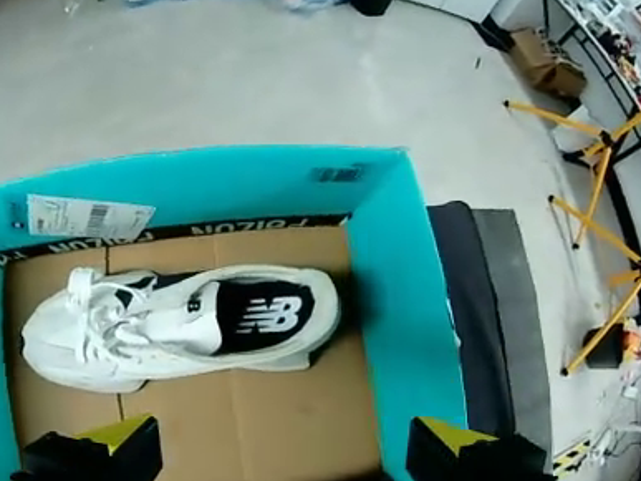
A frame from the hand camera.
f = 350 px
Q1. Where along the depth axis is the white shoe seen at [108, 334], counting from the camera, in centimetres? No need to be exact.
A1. 23

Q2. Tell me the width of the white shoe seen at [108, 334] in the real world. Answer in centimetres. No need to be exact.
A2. 7

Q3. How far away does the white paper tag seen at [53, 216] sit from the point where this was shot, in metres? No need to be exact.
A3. 0.23

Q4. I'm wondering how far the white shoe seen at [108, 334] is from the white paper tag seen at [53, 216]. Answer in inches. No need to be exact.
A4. 4

